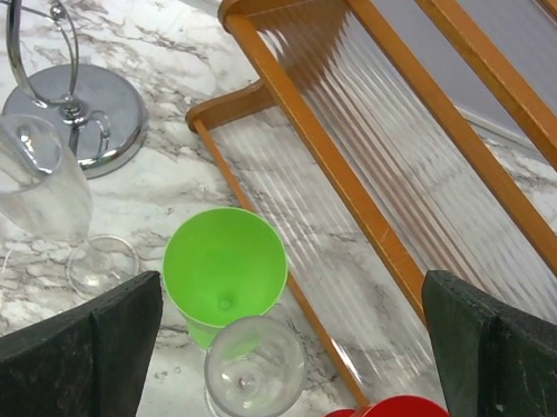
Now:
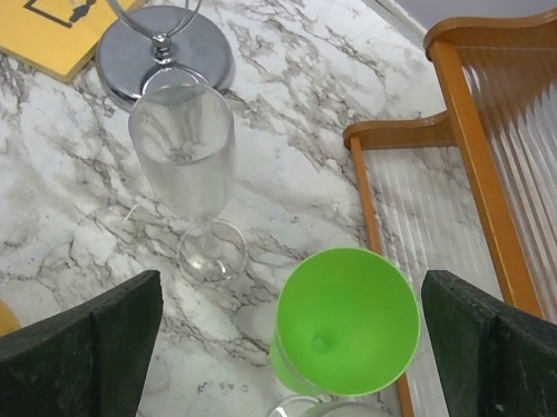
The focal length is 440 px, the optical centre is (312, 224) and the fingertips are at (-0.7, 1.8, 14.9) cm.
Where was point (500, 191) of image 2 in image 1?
[327, 134]
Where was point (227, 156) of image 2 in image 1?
[71, 167]
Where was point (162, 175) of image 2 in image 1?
[14, 206]
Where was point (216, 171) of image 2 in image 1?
[66, 186]
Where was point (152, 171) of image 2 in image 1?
[5, 207]
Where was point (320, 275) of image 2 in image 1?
[195, 244]
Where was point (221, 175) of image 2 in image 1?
[72, 188]
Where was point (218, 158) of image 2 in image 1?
[63, 173]
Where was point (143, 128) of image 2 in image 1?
out of view
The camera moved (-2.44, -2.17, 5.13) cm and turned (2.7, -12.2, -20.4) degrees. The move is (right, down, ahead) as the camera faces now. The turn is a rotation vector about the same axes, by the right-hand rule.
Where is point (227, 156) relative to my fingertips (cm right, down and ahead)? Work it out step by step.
Same point in image 1: (71, 167)
Lens distortion: small, but the shift is too small to rely on once the turn is undone
Depth by eye ≈ 23.9 cm
Right of the camera = (x − centre x) × depth / focal length = (227 − 312) × 23.9 / 440 = -4.6 cm
Down from the camera = (y − centre y) × depth / focal length = (156 − 224) × 23.9 / 440 = -3.7 cm
Offset = (right, down, depth) − fingertips = (-4.6, -3.7, 23.9) − (-0.7, 1.8, 14.9) = (-3.9, -5.5, 9.0) cm
Is that point where the fingertips would close? no
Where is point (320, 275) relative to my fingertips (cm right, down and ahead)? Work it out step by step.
Same point in image 1: (195, 244)
Lens distortion: small
With the camera's turn undone = (195, 244) rotated by (-2.7, 12.2, 20.4) degrees = (286, 239)
Disparity in y = 239 − 275 = -36 px
Pixels from centre = 239 − 224 = 15 px
Depth = (focal length × move down − pixels from centre × move ahead) / disparity = (440 × (-2.17) − 15 × 5.13) / (-36) = (-954.8 − 76.95) / (-36) = -1031.75 / (-36) = 28.7 cm
Right of the camera = (x − centre x) × depth / focal length = (320 − 312) × 28.7 / 440 = 0.5 cm
Down from the camera = (y − centre y) × depth / focal length = (275 − 224) × 28.7 / 440 = 3.3 cm
Offset = (right, down, depth) − fingertips = (0.5, 3.3, 28.7) − (-0.7, 1.8, 14.9) = (1.2, 1.5, 13.8) cm
Is that point where the fingertips would close? no
